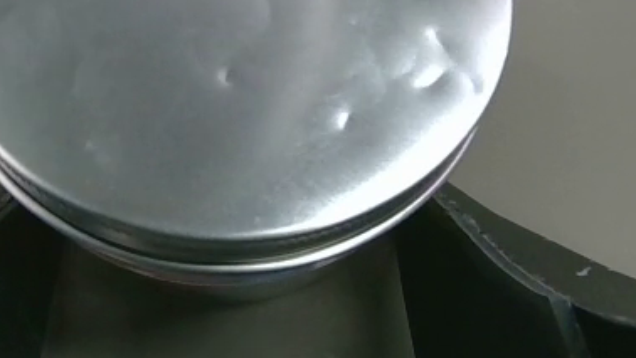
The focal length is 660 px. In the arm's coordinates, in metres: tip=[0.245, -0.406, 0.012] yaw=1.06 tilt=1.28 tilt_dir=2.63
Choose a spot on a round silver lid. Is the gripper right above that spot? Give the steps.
Round silver lid: at (204, 34)
Going straight down, the gripper lands at: (226, 178)
Offset right in the image ≈ -0.002 m
Offset up in the image ≈ -0.001 m
Image right, in the arm's axes = (cos(yaw), sin(yaw)) = (cos(1.06), sin(1.06)) = (0.489, 0.872)
Image up, in the arm's axes = (-sin(yaw), cos(yaw)) = (-0.872, 0.489)
Move = offset right * image right + offset up * image up = -0.002 * (0.489, 0.872) + (-0.001) * (-0.872, 0.489) = (0.000, -0.002) m
New position = tip + move = (0.245, -0.406) + (0.000, -0.002) = (0.245, -0.408) m
Distance to move = sqrt(0.000^2 + (-0.002)^2) = 0.002 m
Lined up (within 0.02 m)? 0.002 < 0.02, so yes
